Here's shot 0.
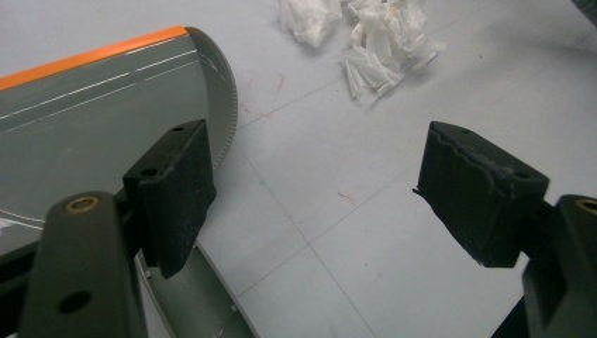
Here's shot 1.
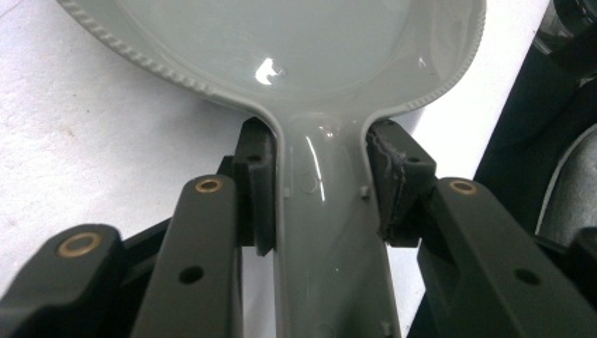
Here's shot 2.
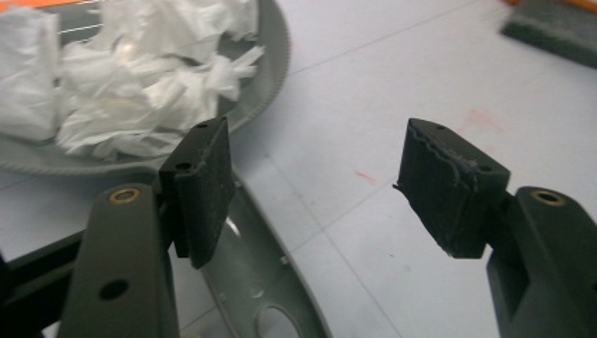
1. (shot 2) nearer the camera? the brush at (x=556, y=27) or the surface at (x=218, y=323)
Looks like the surface at (x=218, y=323).
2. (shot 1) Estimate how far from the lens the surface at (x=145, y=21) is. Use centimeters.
Roughly 10.9 centimeters.
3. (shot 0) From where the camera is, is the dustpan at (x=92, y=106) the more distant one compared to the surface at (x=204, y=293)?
Yes
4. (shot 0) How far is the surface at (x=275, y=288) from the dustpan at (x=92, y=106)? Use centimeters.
They're about 16.5 centimeters apart.
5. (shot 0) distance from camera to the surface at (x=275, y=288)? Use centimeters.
17.1 centimeters or so.
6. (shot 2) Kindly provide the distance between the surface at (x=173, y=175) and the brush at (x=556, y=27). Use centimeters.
35.6 centimeters or so.
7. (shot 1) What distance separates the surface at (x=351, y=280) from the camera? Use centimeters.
The camera is 8.1 centimeters from the surface at (x=351, y=280).
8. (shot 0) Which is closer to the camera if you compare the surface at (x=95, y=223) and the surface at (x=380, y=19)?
The surface at (x=95, y=223), by the look of it.
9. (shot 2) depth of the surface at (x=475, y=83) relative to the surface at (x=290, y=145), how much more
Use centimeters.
It's 6.3 centimeters farther away.
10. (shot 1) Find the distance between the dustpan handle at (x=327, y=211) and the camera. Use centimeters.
Its depth is about 8.9 centimeters.
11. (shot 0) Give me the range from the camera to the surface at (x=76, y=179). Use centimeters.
17.7 centimeters or so.
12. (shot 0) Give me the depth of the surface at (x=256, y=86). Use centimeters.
Roughly 23.2 centimeters from the viewpoint.
